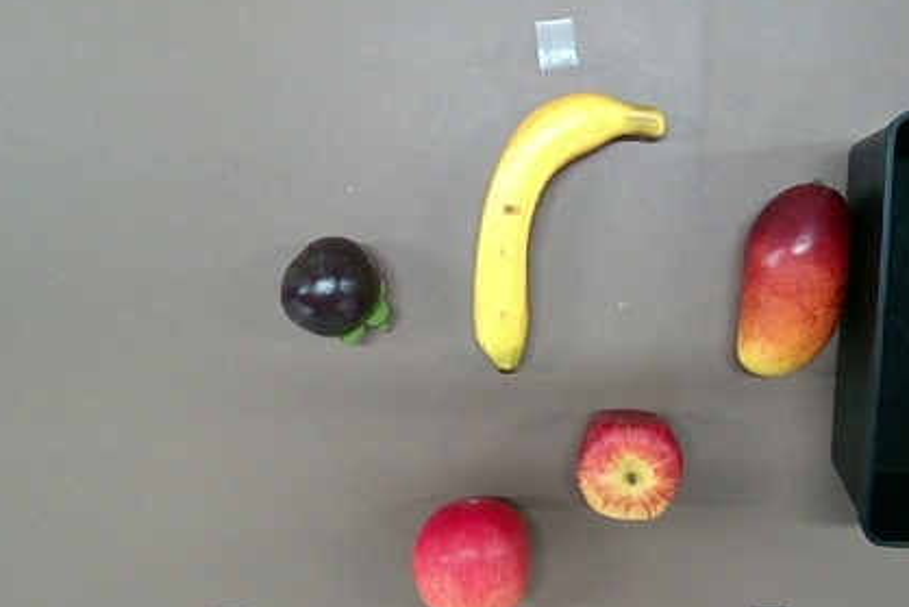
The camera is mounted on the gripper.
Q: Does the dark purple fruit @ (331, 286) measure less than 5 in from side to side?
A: yes
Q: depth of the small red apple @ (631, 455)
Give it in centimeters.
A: Around 51.3 cm.
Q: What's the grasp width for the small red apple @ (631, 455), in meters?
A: I'd estimate 0.063 m.
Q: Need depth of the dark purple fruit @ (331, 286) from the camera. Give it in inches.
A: Maybe 19.9 in.
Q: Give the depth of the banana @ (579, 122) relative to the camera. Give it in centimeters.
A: Roughly 51.2 cm.
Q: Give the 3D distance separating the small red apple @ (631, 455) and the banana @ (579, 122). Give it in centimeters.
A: I get 20.4 cm.
